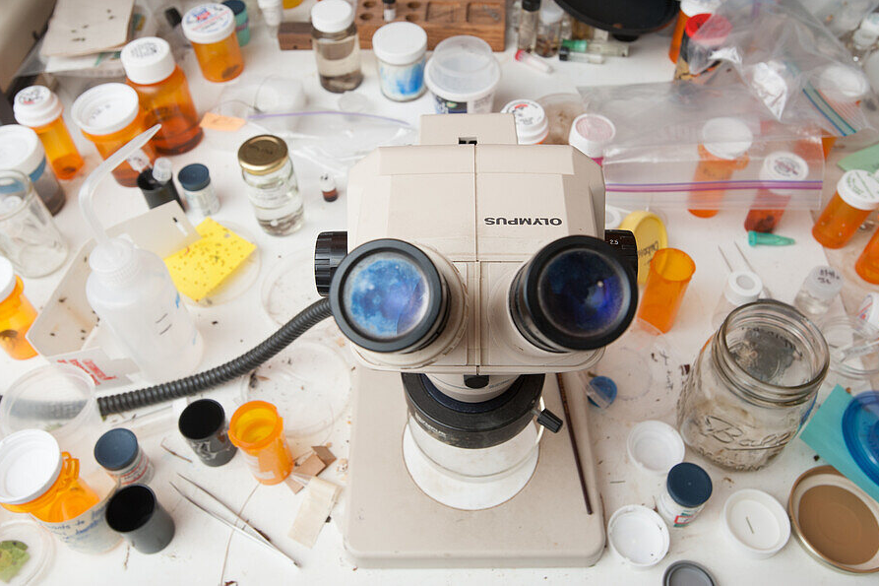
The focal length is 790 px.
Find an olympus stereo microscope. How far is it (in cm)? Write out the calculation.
Position in the image: (474, 348)
Edge pixels: (470, 565), (480, 116)
Size in pixels = √((480 − 470)² + (565 − 116)²) = 449 px
Physical size ≈ 20.1 cm
Depth = focal length × physical size / size in pixels = 790 × 20.1 / 449 = 35.4 cm
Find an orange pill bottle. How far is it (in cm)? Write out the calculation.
Position in the image: (162, 94)
Edge pixels: (139, 38), (186, 152)
Size in pixels = √((186 − 139)² + (152 − 38)²) = 123 px
Physical size ≈ 9.5 cm
Depth = focal length × physical size / size in pixels = 790 × 9.5 / 123 = 61.0 cm
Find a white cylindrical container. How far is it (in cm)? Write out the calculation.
Position in the image: (143, 309)
Edge pixels: (100, 243), (185, 374)
Size in pixels = √((185 − 100)² + (374 − 243)²) = 156 px
Physical size ≈ 9.1 cm
Depth = focal length × physical size / size in pixels = 790 × 9.1 / 156 = 46.1 cm
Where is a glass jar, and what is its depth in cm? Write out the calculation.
Position in the image: (751, 385)
Edge pixels: (708, 459), (796, 312)
Size in pixels = √((796 − 708)² + (459 − 312)²) = 171 px
Physical size ≈ 9.5 cm
Depth = focal length × physical size / size in pixels = 790 × 9.5 / 171 = 43.9 cm
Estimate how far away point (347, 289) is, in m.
0.30
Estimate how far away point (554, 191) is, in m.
0.34
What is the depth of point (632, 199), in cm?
57.9
